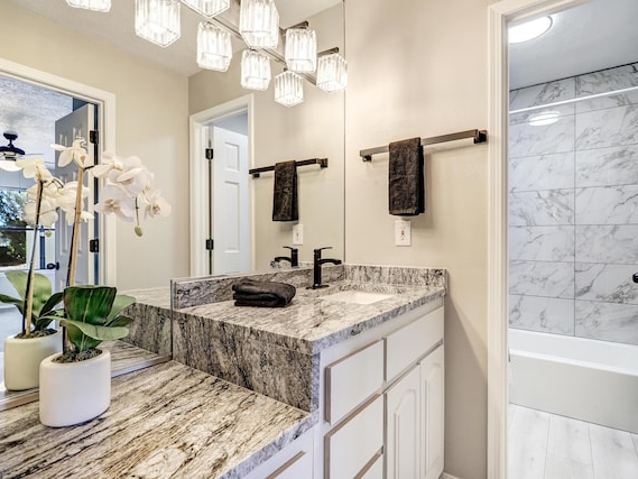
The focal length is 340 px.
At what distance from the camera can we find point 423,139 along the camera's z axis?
5.22ft

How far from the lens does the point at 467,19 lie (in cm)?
150

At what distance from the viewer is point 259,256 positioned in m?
1.44

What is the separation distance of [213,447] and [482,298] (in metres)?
1.27

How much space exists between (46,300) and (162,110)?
2.01 ft

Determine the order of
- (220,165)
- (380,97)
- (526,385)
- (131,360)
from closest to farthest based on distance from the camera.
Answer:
(131,360) → (220,165) → (380,97) → (526,385)

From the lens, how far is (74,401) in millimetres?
675

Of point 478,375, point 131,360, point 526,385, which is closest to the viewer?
point 131,360

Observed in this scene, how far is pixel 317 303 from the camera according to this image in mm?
1245

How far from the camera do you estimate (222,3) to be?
48.4 inches

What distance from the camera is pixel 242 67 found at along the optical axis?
1379 millimetres

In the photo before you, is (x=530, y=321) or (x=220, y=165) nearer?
(x=220, y=165)

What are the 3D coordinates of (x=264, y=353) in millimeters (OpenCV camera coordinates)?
(-135, 284, 837)

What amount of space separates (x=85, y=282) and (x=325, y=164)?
125 cm

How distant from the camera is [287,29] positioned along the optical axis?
156 centimetres

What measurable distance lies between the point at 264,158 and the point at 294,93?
0.44 metres

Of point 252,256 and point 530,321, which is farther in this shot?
point 530,321

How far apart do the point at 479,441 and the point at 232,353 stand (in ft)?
4.15

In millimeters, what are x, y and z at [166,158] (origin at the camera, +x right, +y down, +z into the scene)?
(-475, -253, 1065)

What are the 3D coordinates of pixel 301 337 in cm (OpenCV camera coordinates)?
(-4, 23, 78)

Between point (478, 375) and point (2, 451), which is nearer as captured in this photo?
point (2, 451)

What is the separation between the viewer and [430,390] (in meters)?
1.37

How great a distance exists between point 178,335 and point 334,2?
71.0 inches
